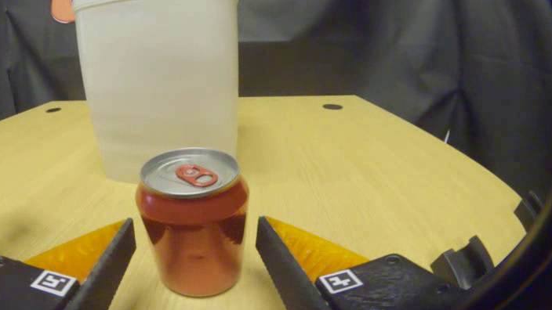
is point (274, 223) further away than 0.33 m from cam
[A] Yes [B] No
[B]
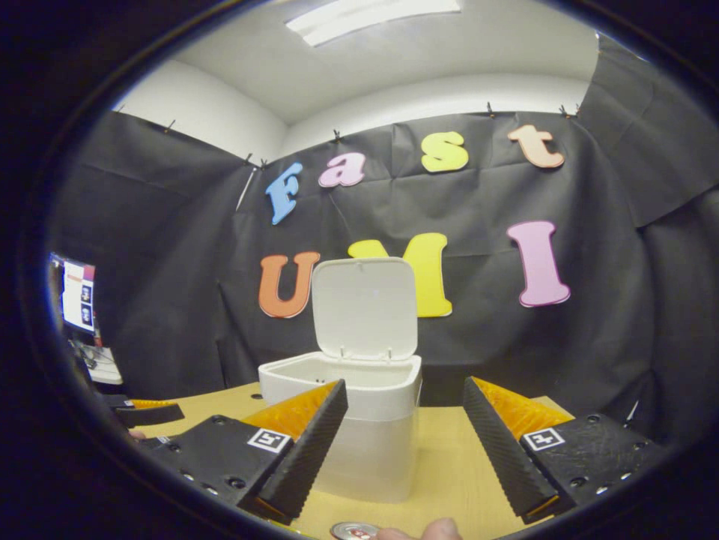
is point (513, 332) further away than 1 m from cam
[A] Yes [B] No
[B]
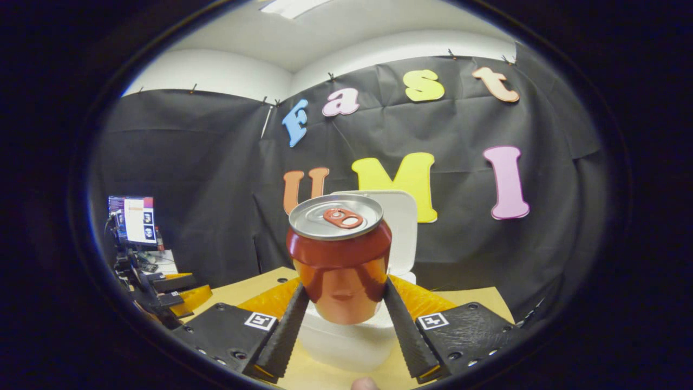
is point (361, 134) further away than 0.6 m from cam
[A] No [B] Yes
[B]
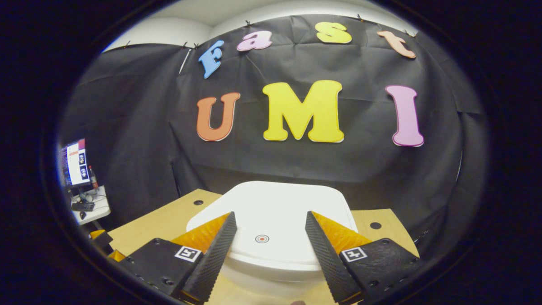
is point (163, 216) further away than 0.2 m from cam
[A] No [B] Yes
[B]
